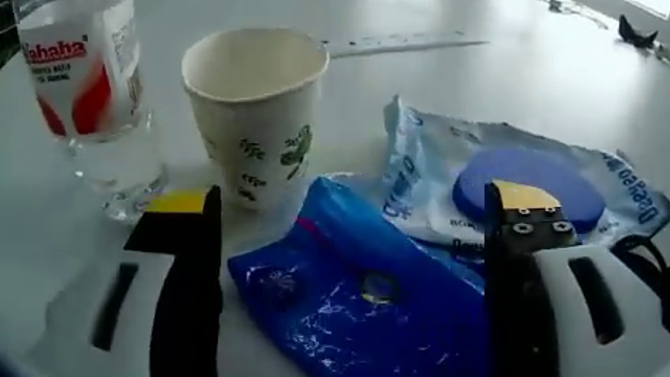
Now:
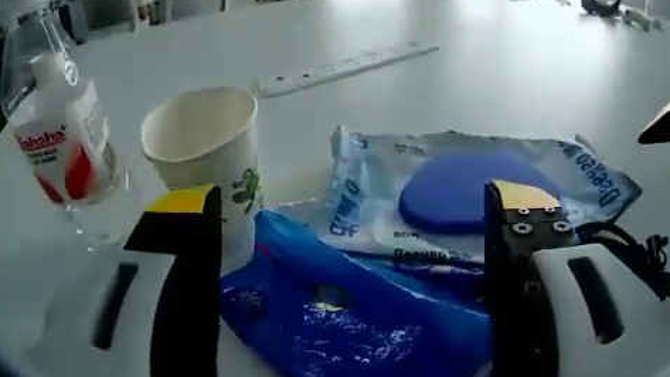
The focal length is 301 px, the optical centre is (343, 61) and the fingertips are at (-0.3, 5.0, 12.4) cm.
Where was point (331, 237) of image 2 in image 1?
[388, 218]
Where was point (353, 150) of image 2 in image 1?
[409, 126]
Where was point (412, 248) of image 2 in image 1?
[471, 240]
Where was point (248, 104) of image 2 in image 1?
[317, 52]
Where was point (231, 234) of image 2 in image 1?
[270, 201]
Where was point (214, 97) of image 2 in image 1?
[276, 37]
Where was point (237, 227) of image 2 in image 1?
[279, 193]
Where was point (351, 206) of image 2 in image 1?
[405, 185]
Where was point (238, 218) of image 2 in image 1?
[282, 183]
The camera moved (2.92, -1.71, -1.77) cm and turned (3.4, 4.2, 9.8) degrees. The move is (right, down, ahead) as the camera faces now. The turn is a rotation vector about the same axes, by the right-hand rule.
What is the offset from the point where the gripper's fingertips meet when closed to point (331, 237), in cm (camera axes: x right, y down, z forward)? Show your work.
Same point in image 1: (388, 218)
Lens distortion: too large to triangulate
Depth by eye: about 14.0 cm
Right of the camera: about -0.6 cm
Down from the camera: about 9.4 cm
From the fingertips = (right, down, depth) - fingertips = (-0.6, 9.4, 14.0) - (-0.3, 5.0, 12.4) = (-0.3, 4.4, 1.6) cm
Between the fingers? no
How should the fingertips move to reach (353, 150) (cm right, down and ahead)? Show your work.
Same point in image 1: (409, 126)
Lens distortion: small
Without the rotation = (409, 126) rotated by (-3.4, -4.2, -9.8) degrees = (399, 133)
Disparity in x = 399 - 353 = 46 px
Pixels from centre = 399 - 343 = 56 px
Depth = (focal length * move right - pixels from centre * move ahead) / disparity = (301 * 2.92 - 56 * (-1.77)) / 46 = (878.92 - (-99.12)) / 46 = 978.04 / 46 = 21.3 cm
Right of the camera: about 0.7 cm
Down from the camera: about 6.5 cm
From the fingertips = (right, down, depth) - fingertips = (0.7, 6.5, 21.3) - (-0.3, 5.0, 12.4) = (1.0, 1.5, 8.9) cm
Between the fingers? no
